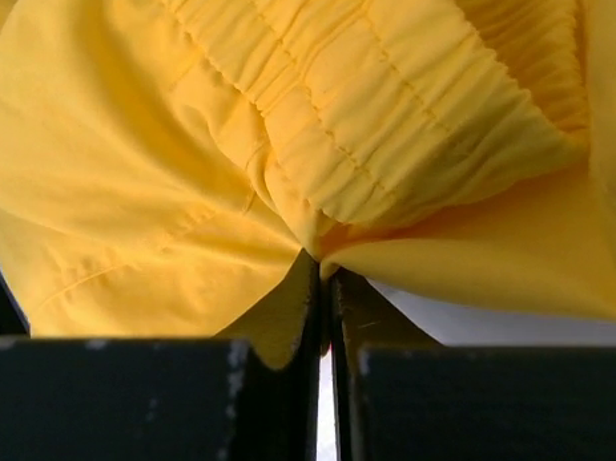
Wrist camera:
> For this image, determine the depth of point <438, 96>. In centimetres, please. Roughly is fine. Number only.
13
> Could you estimate how far point <264, 138> is from the camera? In centimetres, please. Roughly is fine. Number only.
16
> Point <421, 162> vs point <177, 140>, which is nearer the lens?
point <421, 162>
